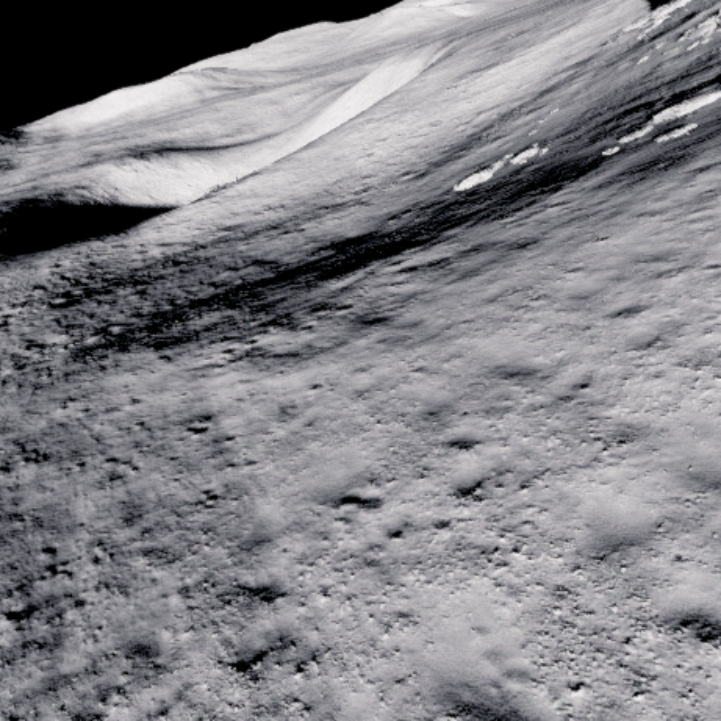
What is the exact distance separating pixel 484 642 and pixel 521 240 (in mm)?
11369

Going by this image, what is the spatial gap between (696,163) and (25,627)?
18992 millimetres

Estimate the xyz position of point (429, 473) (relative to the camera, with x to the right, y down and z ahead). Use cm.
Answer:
(118, 194, 908)

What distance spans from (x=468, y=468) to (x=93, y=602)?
7643 millimetres

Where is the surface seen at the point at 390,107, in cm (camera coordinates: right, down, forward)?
(319, -2791, 5306)

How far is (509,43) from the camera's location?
51.8m

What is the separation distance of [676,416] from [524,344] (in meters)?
3.34

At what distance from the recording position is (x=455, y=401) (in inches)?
405

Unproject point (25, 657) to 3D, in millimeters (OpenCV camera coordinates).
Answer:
(-6148, 5400, 9319)

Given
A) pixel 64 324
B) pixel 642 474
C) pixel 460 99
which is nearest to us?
pixel 642 474

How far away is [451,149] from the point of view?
3480 cm

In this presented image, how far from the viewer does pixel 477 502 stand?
26.8 ft

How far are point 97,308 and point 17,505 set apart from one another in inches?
796

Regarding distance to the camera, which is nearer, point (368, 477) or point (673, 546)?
point (673, 546)

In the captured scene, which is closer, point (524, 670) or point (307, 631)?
point (524, 670)

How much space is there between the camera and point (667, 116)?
17.7 m

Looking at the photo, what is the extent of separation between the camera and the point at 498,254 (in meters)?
14.8

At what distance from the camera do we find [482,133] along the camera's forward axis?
33873mm

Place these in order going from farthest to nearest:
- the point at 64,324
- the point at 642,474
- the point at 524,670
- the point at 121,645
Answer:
the point at 64,324
the point at 121,645
the point at 642,474
the point at 524,670

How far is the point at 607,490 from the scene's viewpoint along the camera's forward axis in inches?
293

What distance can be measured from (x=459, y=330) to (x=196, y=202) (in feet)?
157

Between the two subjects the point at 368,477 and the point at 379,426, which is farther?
the point at 379,426

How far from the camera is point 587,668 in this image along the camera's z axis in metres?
5.97
